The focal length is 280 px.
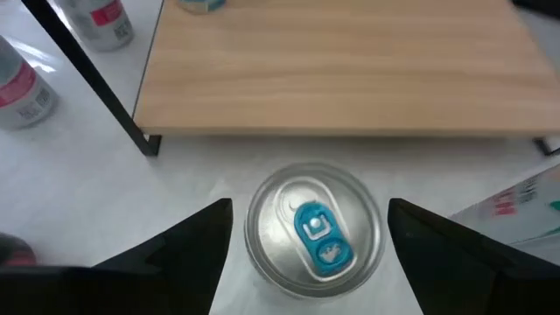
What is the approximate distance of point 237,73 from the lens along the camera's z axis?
24.7cm

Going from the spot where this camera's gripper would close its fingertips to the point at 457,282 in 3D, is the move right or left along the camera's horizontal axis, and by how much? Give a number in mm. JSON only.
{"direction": "right", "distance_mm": 33}

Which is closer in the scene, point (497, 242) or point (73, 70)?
point (497, 242)

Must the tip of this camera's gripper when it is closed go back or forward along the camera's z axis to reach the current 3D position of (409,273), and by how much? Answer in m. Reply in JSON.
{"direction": "back", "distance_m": 0.019}

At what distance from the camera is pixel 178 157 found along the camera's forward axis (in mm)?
262

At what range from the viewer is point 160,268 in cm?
5.8

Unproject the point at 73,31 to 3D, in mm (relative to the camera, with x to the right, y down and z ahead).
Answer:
(-221, -136, 296)

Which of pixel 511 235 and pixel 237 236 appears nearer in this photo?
pixel 511 235

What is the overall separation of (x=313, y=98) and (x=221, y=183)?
110 millimetres

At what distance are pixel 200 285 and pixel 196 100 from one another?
18.1cm

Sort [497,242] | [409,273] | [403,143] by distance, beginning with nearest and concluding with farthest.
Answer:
[497,242] < [409,273] < [403,143]

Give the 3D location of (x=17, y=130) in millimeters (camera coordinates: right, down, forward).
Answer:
(-247, -27, 261)

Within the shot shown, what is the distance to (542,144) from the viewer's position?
0.979 ft

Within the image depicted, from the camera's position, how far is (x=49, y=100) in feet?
0.870

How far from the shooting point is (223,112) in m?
0.227

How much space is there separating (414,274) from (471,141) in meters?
0.271

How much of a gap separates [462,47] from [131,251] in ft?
1.144

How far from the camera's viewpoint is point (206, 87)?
23.7 cm

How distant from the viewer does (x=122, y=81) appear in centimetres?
29.7

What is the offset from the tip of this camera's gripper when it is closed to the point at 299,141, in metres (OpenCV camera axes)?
(0.007, -0.038, 0.172)

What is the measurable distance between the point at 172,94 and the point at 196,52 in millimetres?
50

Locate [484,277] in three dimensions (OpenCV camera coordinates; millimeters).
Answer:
(44, 26, 61)

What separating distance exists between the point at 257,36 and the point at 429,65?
170 millimetres

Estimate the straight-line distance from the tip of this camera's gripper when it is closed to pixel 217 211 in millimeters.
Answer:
36

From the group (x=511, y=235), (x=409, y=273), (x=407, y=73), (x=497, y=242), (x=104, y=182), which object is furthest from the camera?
(x=407, y=73)

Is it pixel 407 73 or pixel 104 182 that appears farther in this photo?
pixel 407 73

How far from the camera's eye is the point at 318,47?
0.889ft
